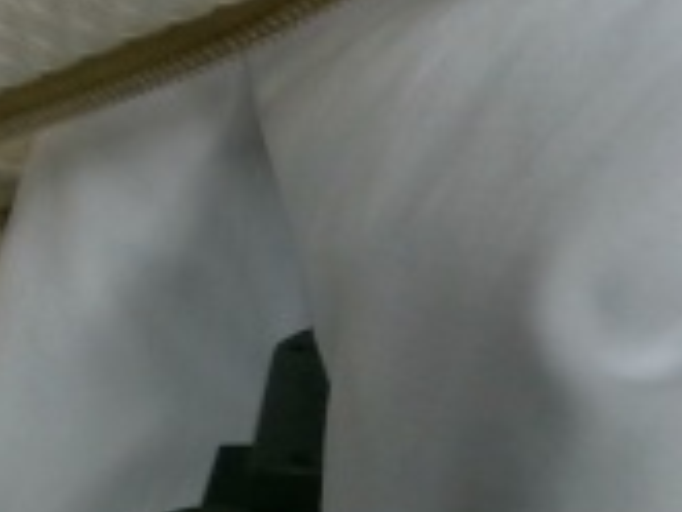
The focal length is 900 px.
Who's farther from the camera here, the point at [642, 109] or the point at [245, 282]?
the point at [245, 282]
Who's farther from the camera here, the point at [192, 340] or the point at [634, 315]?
the point at [192, 340]
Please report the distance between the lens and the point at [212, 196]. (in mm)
112 mm
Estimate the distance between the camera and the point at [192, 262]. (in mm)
112 mm
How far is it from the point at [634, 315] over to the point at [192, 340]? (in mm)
65 mm
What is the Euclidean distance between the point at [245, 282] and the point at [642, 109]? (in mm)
60 mm
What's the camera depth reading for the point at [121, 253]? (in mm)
109 mm
